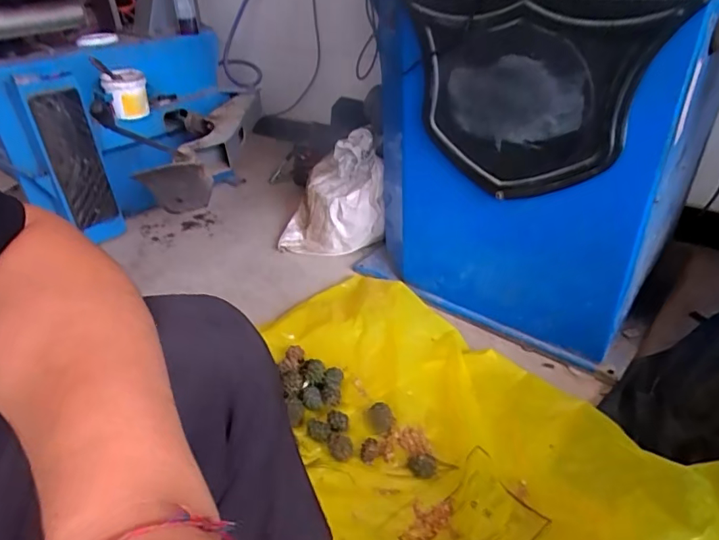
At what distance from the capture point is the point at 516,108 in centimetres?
84.3

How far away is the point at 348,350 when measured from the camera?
1.003 m

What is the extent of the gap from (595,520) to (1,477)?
27.82 inches

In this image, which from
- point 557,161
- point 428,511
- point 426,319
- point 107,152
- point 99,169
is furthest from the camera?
point 107,152

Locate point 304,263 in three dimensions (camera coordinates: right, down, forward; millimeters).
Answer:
(-159, -20, 1392)

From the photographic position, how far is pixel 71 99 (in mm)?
1242

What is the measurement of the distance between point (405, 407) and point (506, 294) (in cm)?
35.6

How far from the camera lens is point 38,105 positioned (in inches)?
46.46

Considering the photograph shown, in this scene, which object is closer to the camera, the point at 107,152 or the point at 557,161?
the point at 557,161

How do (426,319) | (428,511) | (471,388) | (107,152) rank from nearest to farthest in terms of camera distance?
(428,511) → (471,388) → (426,319) → (107,152)

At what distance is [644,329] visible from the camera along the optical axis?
1074 mm

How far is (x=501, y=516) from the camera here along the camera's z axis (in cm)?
71.0

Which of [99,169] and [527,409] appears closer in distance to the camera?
[527,409]

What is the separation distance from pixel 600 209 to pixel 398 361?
0.451m

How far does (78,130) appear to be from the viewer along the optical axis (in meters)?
1.287

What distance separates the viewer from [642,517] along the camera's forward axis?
665 millimetres

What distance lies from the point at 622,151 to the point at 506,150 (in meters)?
0.182

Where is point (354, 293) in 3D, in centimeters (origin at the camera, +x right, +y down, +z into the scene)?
(-1.4, 5.6, 116.9)

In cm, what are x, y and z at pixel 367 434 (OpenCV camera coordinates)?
(1.3, 28.4, 84.2)

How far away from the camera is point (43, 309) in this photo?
0.757ft

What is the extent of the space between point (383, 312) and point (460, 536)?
48.5 centimetres

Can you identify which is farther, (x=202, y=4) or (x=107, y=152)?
(x=202, y=4)

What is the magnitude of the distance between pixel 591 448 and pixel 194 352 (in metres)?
0.714
